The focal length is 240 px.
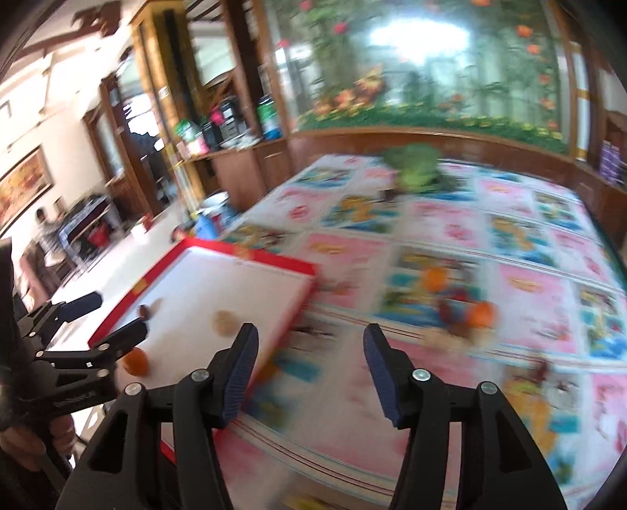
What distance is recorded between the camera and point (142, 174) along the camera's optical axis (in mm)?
2682

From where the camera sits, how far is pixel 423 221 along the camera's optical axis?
34.5cm

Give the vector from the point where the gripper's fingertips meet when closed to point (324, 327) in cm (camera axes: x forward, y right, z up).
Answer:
(11.0, 1.3, -2.6)

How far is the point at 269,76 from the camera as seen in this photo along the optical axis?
3.646 feet

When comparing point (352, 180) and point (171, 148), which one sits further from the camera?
point (171, 148)

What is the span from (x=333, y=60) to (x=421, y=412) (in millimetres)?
1479

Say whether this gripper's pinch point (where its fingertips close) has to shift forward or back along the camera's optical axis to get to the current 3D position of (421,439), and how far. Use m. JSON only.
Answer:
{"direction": "back", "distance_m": 0.083}

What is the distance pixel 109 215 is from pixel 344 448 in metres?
4.17

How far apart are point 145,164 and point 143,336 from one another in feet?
12.25

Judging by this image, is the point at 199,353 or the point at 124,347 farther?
the point at 199,353

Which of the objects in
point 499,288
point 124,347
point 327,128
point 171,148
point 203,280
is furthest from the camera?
point 171,148

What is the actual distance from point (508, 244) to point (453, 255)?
0.345 feet

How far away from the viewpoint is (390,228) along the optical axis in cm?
34.5

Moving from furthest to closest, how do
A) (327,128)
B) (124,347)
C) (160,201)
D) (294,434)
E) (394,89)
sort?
(160,201) > (327,128) > (394,89) > (294,434) > (124,347)

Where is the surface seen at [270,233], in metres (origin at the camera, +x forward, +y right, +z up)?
(0.397, -0.066, 0.053)

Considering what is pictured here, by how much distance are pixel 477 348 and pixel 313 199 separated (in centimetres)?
38.8

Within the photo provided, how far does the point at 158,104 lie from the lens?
1443 mm

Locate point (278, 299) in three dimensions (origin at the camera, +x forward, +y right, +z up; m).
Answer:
(0.274, -0.037, -0.039)

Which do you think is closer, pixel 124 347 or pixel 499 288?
pixel 124 347

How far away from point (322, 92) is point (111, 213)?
3.29 m

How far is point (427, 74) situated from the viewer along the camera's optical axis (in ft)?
2.72

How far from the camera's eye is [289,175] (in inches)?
58.87

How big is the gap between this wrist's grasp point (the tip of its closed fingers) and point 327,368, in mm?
93

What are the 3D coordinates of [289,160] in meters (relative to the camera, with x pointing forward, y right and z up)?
(1.432, -0.133, 0.666)

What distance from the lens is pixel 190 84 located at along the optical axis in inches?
57.28

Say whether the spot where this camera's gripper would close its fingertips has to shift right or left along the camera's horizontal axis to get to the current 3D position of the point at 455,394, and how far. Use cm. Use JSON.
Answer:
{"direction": "right", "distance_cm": 4.9}

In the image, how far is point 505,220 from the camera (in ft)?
1.00
